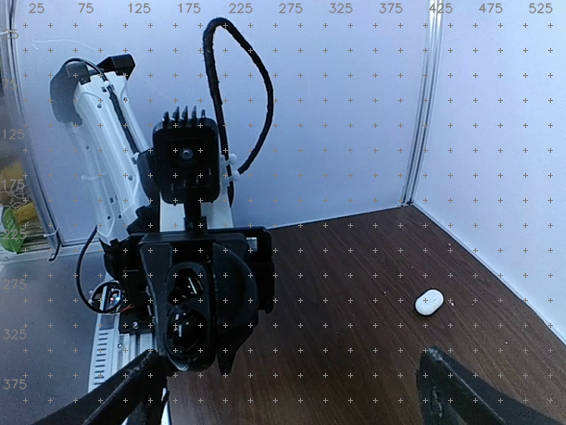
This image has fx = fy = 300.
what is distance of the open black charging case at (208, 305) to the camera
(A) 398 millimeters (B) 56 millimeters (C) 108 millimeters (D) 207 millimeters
(C) 108 millimeters
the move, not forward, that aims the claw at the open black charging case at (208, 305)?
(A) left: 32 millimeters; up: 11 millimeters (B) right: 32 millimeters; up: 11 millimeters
(A) left: 32 millimeters; up: 11 millimeters
